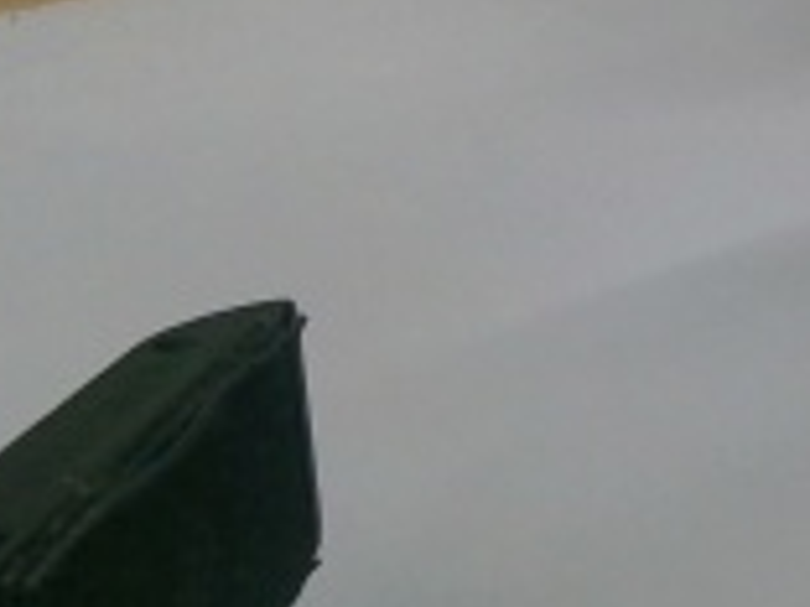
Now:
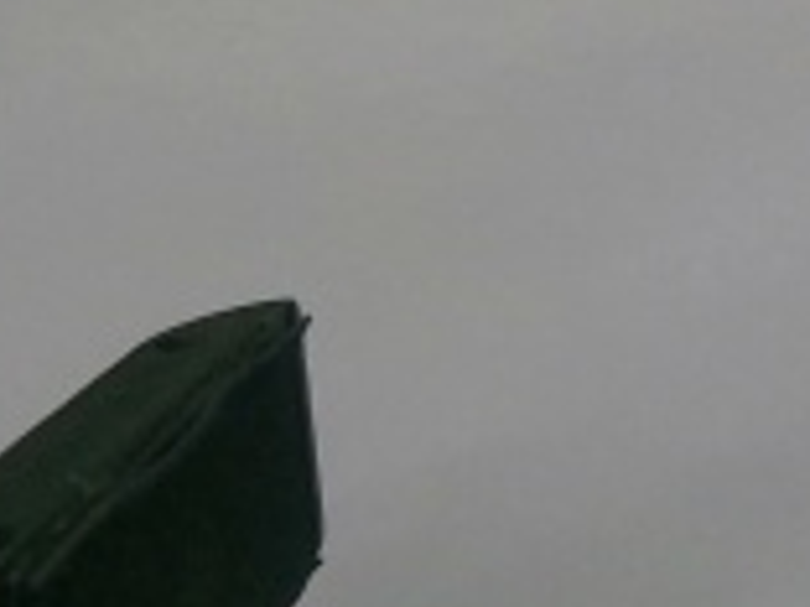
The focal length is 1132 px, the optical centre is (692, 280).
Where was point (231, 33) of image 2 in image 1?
[140, 84]
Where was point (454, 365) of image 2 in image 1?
[343, 424]
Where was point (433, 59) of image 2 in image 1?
[342, 105]
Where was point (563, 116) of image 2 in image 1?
[467, 161]
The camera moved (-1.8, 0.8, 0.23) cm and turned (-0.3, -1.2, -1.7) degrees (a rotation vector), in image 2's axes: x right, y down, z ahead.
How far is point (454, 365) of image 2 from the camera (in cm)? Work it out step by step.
In image 1: (343, 424)
Lens distortion: small
Corrected for the turn = (343, 424) rotated by (0.3, 1.2, 1.7) degrees = (365, 407)
Shift in x = 365 − 454 = -89 px
Pixels from centre = 365 − 692 = -327 px
Depth = (focal length × move right − pixels from centre × move ahead) ÷ shift = (1132 × (-1.8) − (-327) × 0.23) ÷ (-89) = (-2037.6 − (-75.21)) ÷ (-89) = -1962.39 ÷ (-89) = 22.0 cm
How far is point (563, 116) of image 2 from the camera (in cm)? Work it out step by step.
In image 1: (467, 161)
Lens distortion: small
Corrected for the turn = (467, 161) rotated by (0.3, 1.2, 1.7) degrees = (495, 149)
Shift in x = 495 − 563 = -68 px
Pixels from centre = 495 − 692 = -197 px
Depth = (focal length × move right − pixels from centre × move ahead) ÷ shift = (1132 × (-1.8) − (-197) × 0.23) ÷ (-68) = (-2037.6 − (-45.31)) ÷ (-68) = -1992.29 ÷ (-68) = 29.3 cm
